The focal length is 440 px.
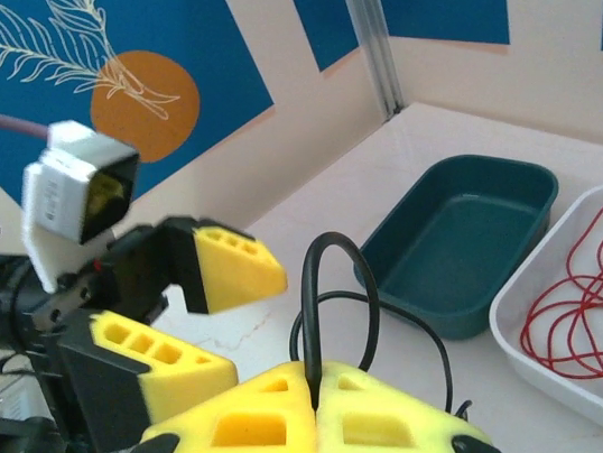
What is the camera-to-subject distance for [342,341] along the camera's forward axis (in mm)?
516

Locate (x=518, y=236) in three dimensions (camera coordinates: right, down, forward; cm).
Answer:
(26.2, 1.2, 52.5)

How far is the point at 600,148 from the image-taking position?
58.4 centimetres

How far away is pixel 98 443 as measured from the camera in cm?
18.7

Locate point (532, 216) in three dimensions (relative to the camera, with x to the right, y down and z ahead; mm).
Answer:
(286, -12, 537)

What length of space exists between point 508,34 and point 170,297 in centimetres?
63.1

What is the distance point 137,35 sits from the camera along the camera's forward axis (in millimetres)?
611

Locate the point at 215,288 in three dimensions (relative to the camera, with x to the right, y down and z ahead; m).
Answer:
(-0.054, 0.039, 0.277)

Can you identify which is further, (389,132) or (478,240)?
(389,132)

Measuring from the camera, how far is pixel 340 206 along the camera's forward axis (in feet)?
2.302

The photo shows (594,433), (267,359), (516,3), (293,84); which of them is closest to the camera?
(594,433)

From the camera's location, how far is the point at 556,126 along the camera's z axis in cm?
63.8

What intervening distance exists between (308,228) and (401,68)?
376mm

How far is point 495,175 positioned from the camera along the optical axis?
0.558 m

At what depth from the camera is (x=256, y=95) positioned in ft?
2.448

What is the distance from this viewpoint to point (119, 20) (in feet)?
1.944

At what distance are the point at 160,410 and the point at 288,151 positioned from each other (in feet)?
2.251

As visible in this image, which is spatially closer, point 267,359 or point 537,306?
point 537,306

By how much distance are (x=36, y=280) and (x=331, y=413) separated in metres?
0.217

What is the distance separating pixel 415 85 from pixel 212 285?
68.6cm

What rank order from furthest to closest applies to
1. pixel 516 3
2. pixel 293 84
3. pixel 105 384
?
pixel 293 84 > pixel 516 3 > pixel 105 384

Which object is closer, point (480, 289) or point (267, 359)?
point (480, 289)

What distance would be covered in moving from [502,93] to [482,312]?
41.8 cm
